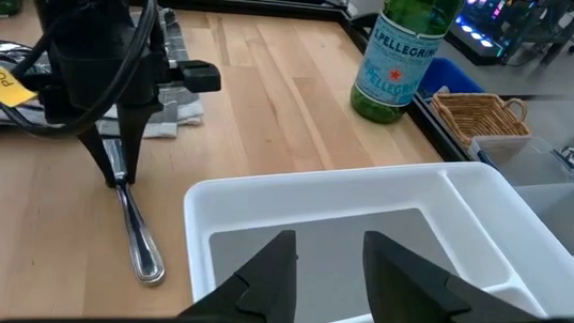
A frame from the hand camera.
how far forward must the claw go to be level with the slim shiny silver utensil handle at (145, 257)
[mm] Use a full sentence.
Ignoring sideways offset, the slim shiny silver utensil handle at (145, 257) is ahead of the fingertips along the gripper's axis by 139 mm.
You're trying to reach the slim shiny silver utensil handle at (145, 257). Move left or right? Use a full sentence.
Horizontally, the slim shiny silver utensil handle at (145, 257) is offset from the gripper to the left.
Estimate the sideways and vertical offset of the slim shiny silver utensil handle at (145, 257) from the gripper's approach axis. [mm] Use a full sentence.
To center the slim shiny silver utensil handle at (145, 257) on the tool axis, the gripper moves 127 mm left and 83 mm down.
